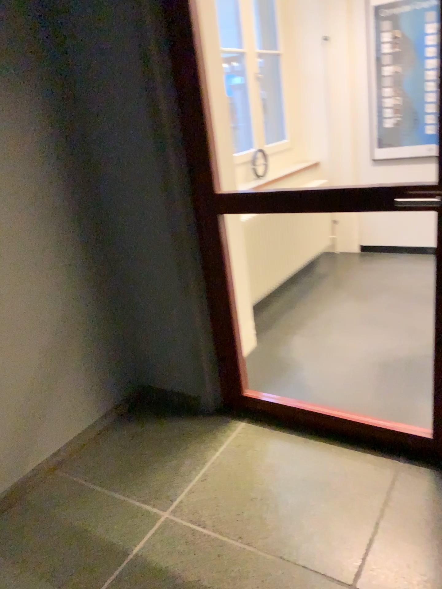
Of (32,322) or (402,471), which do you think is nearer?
(402,471)

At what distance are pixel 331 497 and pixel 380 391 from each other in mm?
751

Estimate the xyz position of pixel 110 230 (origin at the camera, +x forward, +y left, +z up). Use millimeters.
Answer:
(2377, 532, 282)

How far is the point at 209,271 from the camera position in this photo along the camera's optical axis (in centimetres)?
219

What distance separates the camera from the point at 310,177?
4383 millimetres

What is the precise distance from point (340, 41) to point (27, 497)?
156 inches

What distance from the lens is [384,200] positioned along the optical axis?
1.64 m

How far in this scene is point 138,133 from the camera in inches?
80.7

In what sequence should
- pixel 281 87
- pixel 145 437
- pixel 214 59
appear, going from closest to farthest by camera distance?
pixel 145 437 < pixel 214 59 < pixel 281 87

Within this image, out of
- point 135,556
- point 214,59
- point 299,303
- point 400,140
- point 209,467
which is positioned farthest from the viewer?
point 400,140

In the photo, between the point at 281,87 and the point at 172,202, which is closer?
the point at 172,202

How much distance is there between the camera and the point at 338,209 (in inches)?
67.8

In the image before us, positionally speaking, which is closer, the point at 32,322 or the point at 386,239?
the point at 32,322

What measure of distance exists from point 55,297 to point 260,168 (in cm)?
246

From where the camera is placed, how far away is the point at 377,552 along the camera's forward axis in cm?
158

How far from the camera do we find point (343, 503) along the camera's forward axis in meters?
1.78

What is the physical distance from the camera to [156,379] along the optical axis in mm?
2586

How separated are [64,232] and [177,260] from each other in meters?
0.54

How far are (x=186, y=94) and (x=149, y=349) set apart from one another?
4.13 feet

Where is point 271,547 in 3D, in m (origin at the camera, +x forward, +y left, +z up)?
(1.65, -0.17, -0.88)

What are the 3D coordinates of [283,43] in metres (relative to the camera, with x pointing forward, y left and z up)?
(4.28, -0.55, 2.14)

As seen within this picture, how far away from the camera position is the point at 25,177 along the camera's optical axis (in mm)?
2027

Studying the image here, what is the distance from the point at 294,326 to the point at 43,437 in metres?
1.71
